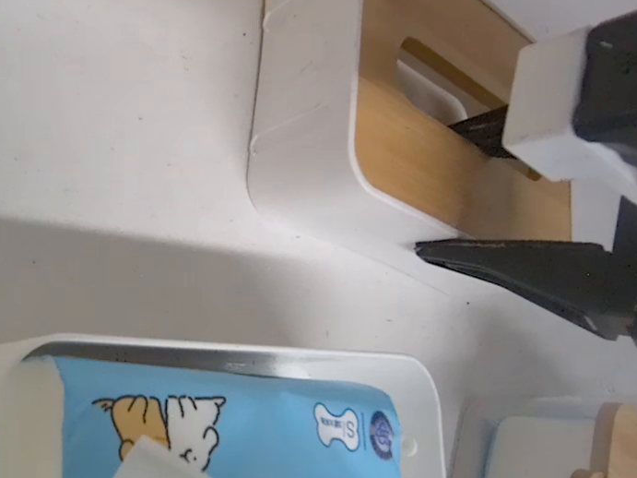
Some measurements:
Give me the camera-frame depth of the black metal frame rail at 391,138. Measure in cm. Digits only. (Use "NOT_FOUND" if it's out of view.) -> NOT_FOUND
